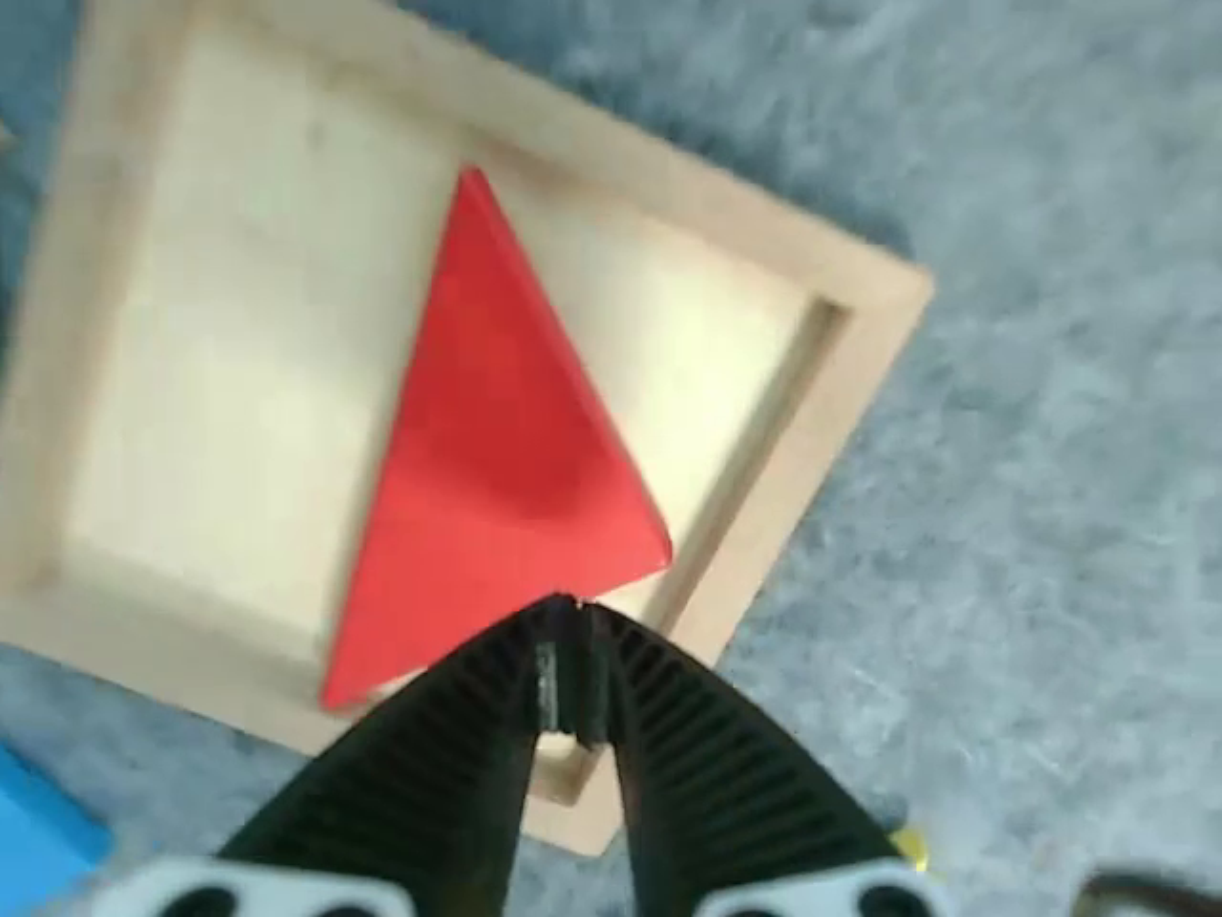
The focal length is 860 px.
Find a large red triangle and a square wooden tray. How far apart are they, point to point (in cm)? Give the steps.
Large red triangle: pixel (495, 438), depth ~ 13.8 cm
Square wooden tray: pixel (726, 228), depth ~ 12.2 cm
Difference across the image ~ 4.6 cm
Depth difference = 13.8 - 12.2 = 1.6 cm
Total distance = sqrt(difference across the image**2 + depth difference**2) = sqrt(4.6**2 + 1.6**2) = 4.9 cm
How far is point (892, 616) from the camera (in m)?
0.153
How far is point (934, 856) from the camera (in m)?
0.172
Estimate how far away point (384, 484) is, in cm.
14.2
